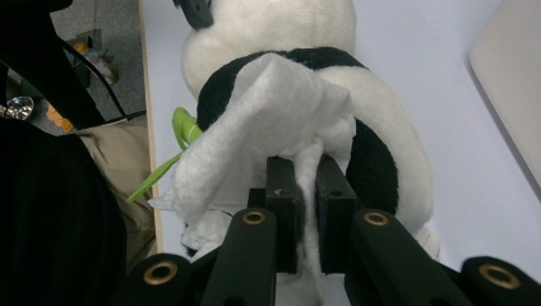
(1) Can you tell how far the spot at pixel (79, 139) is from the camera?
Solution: ~391 mm
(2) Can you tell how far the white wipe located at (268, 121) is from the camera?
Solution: ~88 mm
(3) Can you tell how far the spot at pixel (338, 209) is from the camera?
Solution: ~75 mm
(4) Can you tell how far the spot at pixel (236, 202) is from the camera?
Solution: ~108 mm
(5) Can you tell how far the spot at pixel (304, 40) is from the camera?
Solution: ~160 mm
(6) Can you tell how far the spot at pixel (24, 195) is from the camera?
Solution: ~279 mm
